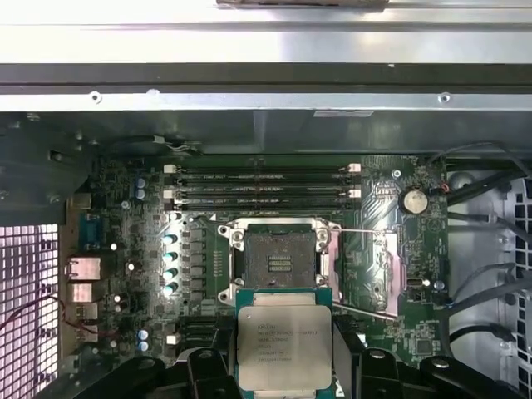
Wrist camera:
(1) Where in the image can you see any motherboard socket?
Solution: (x=278, y=261)
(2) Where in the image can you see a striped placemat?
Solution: no striped placemat in view
